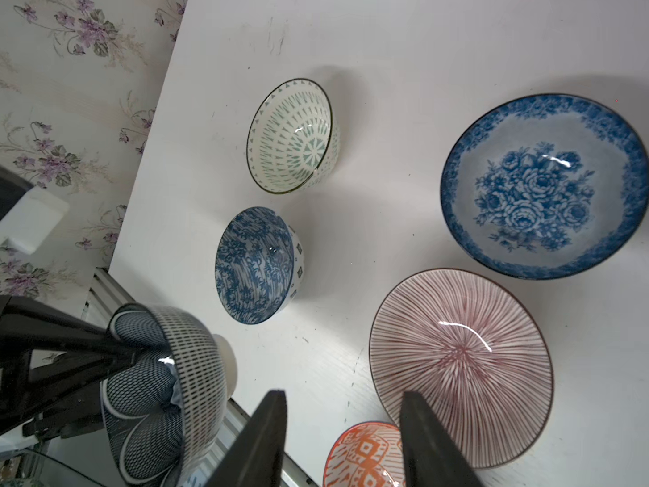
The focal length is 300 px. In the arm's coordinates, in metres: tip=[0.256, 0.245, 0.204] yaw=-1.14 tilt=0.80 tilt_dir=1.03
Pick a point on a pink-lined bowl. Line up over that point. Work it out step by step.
Pink-lined bowl: pixel (457, 344)
Spot straight below the gripper: (444, 338)
Error right in the picture ≈ 0.010 m
Error up in the picture ≈ -0.004 m
Picture right, in the arm's axes = (cos(yaw), sin(yaw)) = (cos(-1.14), sin(-1.14)) = (0.418, -0.909)
Picture up, in the arm's axes = (-sin(yaw), cos(yaw)) = (0.909, 0.418)
Move = error right × picture right + error up × picture up = 0.010 × (0.418, -0.909) + (-0.004) × (0.909, 0.418) = (0.001, -0.011) m
Goal = tip + move = (0.256, 0.245) + (0.001, -0.011) = (0.257, 0.234) m
Length of the move = √(0.001² + (-0.011)²) = 0.011 m
Lined up before the move (within 0.02 m)? 0.011 < 0.02, so yes
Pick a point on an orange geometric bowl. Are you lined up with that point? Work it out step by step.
Orange geometric bowl: pixel (365, 476)
Spot straight below the gripper: (444, 338)
Error right in the picture ≈ -0.075 m
Error up in the picture ≈ -0.117 m
Picture right, in the arm's axes = (cos(yaw), sin(yaw)) = (cos(-1.14), sin(-1.14)) = (0.418, -0.909)
Picture up, in the arm's axes = (-sin(yaw), cos(yaw)) = (0.909, 0.418)
Move = error right × picture right + error up × picture up = -0.075 × (0.418, -0.909) + (-0.117) × (0.909, 0.418) = (-0.138, 0.019) m
Goal = tip + move = (0.256, 0.245) + (-0.138, 0.019) = (0.118, 0.264) m
Length of the move = √((-0.138)² + 0.019²) = 0.139 m
Lined up (within 0.02 m)? 0.139 ≥ 0.02, so no
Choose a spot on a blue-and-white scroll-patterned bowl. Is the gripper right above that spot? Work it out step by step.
Blue-and-white scroll-patterned bowl: pixel (547, 180)
Spot straight below the gripper: (444, 338)
Error right in the picture ≈ 0.080 m
Error up in the picture ≈ 0.114 m
Picture right, in the arm's axes = (cos(yaw), sin(yaw)) = (cos(-1.14), sin(-1.14)) = (0.418, -0.909)
Picture up, in the arm's axes = (-sin(yaw), cos(yaw)) = (0.909, 0.418)
Move = error right × picture right + error up × picture up = 0.080 × (0.418, -0.909) + 0.114 × (0.909, 0.418) = (0.137, -0.025) m
Goal = tip + move = (0.256, 0.245) + (0.137, -0.025) = (0.393, 0.220) m
Length of the move = √(0.137² + (-0.025)²) = 0.139 m
Lined up (within 0.02 m)? 0.139 ≥ 0.02, so no
